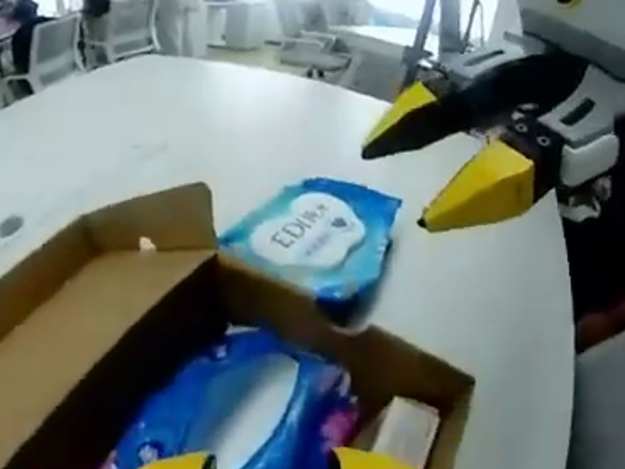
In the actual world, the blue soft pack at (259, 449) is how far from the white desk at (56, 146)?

0.547 m

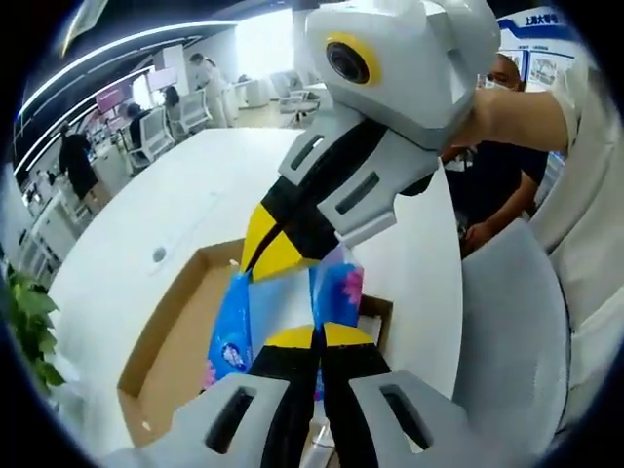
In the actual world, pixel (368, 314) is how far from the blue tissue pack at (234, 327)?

0.158 m

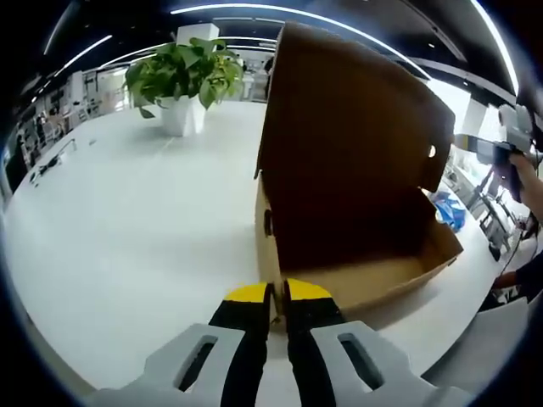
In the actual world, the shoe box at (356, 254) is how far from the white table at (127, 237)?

0.332 m

